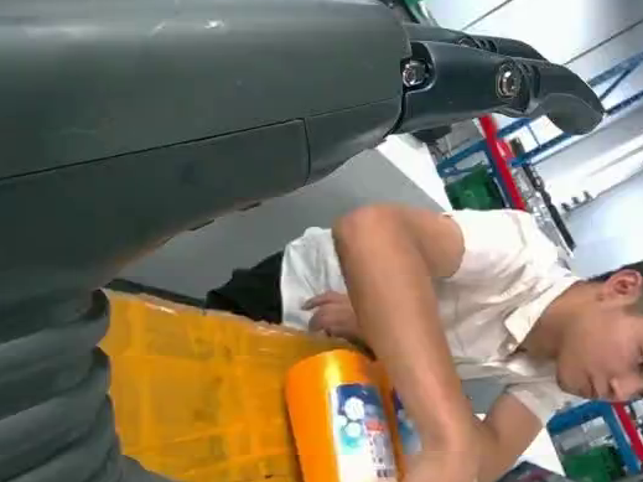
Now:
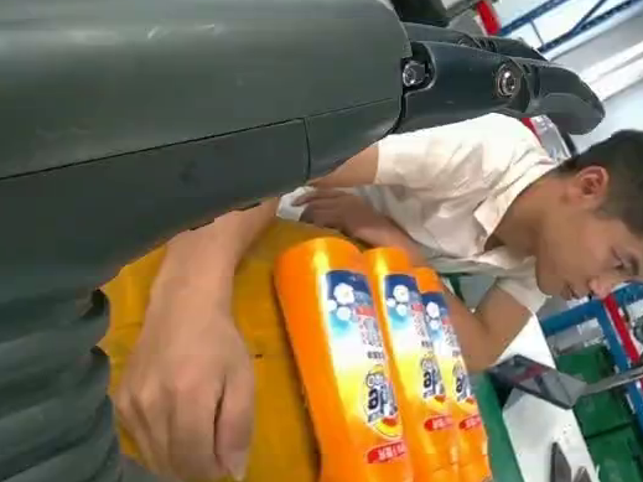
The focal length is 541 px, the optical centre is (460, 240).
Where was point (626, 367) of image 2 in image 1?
[636, 470]
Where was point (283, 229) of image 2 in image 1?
[292, 339]
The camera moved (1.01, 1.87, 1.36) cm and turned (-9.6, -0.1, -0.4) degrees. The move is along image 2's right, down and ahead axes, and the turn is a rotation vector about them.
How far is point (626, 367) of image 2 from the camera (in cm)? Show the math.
In image 1: (636, 470)
Lens distortion: small
Corrected for the turn = (636, 470) rotated by (9.6, 0.1, 0.4) degrees = (626, 370)
Parallax in y = 370 - 367 = 3 px, too small to triangulate
Depth ≈ 204.3 cm
